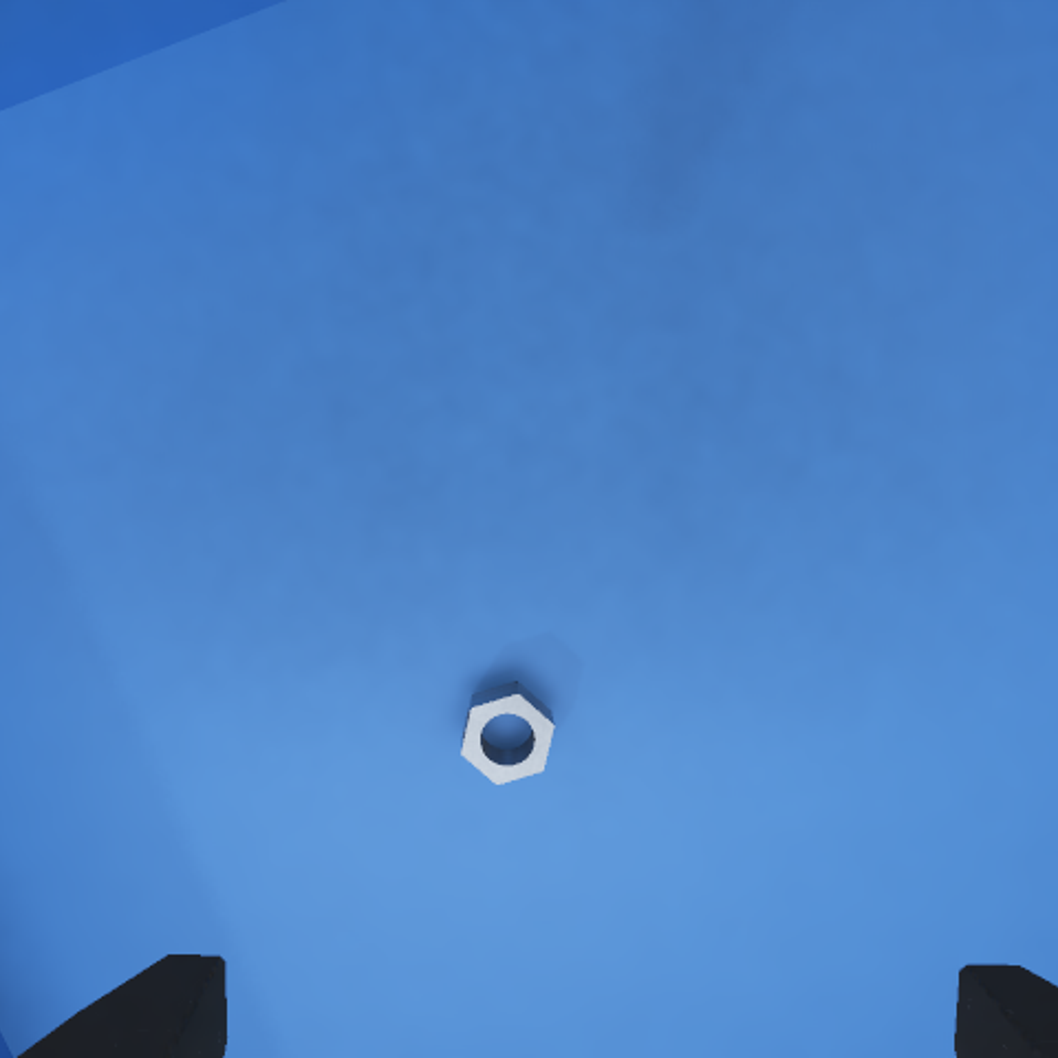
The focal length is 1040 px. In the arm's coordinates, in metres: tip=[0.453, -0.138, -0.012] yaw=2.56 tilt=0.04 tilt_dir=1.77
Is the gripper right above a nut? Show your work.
Nut: at (516, 757)
Spot straight below the gripper: (546, 743)
Error right in the picture ≈ -0.005 m
Error up in the picture ≈ -0.001 m
Picture right, in the arm's axes = (cos(yaw), sin(yaw)) = (cos(2.56), sin(2.56)) = (-0.836, 0.549)
Picture up, in the arm's axes = (-sin(yaw), cos(yaw)) = (-0.549, -0.836)
Move = error right * picture right + error up * picture up = -0.005 * (-0.836, 0.549) + (-0.001) * (-0.549, -0.836) = (0.005, -0.002) m
Goal = tip + move = (0.453, -0.138) + (0.005, -0.002) = (0.458, -0.140) m
Length of the move = sqrt(0.005^2 + (-0.002)^2) = 0.005 m
Lined up (within 0.02 m)? 0.005 < 0.02, so yes
